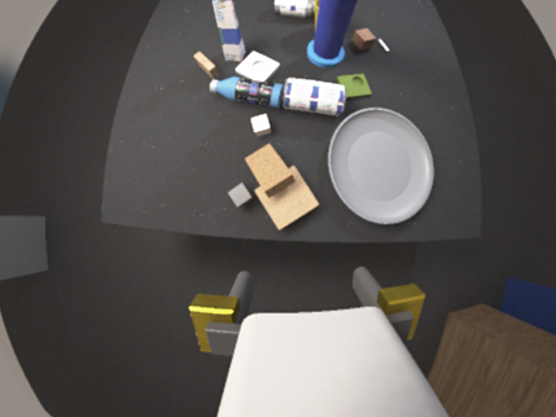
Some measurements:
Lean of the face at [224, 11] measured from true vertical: 11°
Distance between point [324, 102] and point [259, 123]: 13 centimeters
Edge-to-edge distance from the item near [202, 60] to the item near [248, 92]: 2 centimeters
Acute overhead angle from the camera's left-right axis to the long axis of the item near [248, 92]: 14°
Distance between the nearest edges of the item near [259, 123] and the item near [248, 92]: 2 centimeters
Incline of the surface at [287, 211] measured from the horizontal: 0°
